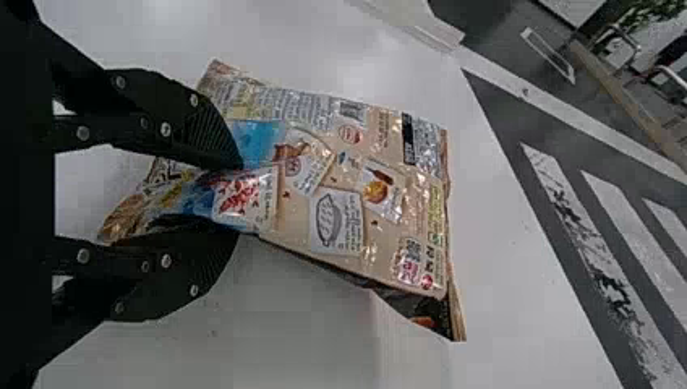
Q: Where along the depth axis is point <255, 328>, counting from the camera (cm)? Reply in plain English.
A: Point <255, 328> lies at roughly 20.8 centimetres from the camera.
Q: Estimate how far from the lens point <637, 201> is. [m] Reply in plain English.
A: Measured from the camera, point <637, 201> is 3.185 metres away.
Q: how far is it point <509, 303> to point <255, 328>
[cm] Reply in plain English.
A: The Euclidean distance from point <509, 303> to point <255, 328> measures 23.8 centimetres.
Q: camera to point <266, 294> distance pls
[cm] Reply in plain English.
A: Relative to the camera, point <266, 294> sits at a depth of 22.4 centimetres.
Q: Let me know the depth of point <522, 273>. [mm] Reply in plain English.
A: Point <522, 273> appears at a camera distance of 365 millimetres.
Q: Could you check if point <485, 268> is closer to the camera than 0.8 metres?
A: Yes.
